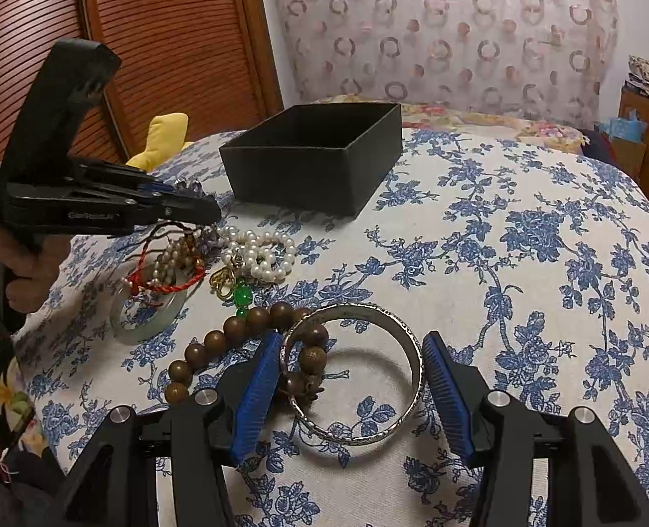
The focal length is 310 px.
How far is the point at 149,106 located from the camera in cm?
79.1

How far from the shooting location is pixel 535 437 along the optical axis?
5.6 centimetres

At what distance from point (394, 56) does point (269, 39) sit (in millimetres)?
923

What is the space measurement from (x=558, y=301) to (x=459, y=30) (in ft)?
6.682

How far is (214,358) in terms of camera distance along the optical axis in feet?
0.521

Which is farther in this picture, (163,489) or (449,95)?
(449,95)

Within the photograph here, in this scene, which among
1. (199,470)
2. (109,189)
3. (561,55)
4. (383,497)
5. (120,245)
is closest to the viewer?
(199,470)

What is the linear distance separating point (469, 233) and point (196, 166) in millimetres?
372

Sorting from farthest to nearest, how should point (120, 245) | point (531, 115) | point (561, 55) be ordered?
point (531, 115) → point (561, 55) → point (120, 245)

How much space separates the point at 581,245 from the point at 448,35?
1.983m

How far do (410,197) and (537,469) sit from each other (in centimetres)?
21.3

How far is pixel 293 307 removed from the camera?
179 millimetres

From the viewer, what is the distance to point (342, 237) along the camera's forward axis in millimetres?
218

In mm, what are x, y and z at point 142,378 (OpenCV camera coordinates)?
(-114, 70, 156)

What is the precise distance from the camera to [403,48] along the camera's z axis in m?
1.603

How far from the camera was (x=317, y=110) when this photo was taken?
12.33 inches

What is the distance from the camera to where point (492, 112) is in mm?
1641

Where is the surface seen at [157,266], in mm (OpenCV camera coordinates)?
(-135, 2, 221)

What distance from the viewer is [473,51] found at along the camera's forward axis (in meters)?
1.418

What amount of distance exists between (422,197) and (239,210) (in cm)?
16.3

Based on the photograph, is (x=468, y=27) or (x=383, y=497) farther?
(x=468, y=27)

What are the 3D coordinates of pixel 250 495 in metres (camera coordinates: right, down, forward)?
(-0.035, 0.100, 0.102)

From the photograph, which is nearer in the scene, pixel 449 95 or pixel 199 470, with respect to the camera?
pixel 199 470
